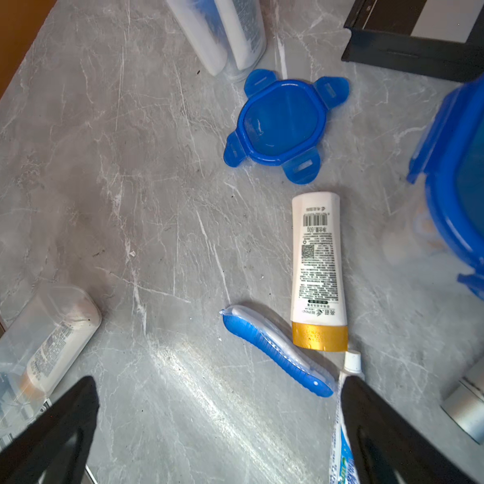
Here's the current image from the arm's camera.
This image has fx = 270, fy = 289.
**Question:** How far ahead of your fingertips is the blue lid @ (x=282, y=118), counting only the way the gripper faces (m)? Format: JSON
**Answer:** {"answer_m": 0.222}

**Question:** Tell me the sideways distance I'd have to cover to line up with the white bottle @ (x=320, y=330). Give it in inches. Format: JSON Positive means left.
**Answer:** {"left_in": -3.1}

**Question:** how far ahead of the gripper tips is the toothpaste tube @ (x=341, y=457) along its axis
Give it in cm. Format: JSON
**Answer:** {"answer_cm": 5.2}

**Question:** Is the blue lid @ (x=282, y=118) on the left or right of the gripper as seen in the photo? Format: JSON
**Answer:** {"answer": "right"}

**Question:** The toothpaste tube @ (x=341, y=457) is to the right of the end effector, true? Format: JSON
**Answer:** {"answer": true}

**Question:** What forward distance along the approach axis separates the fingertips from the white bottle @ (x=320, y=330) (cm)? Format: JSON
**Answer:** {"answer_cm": 9.6}

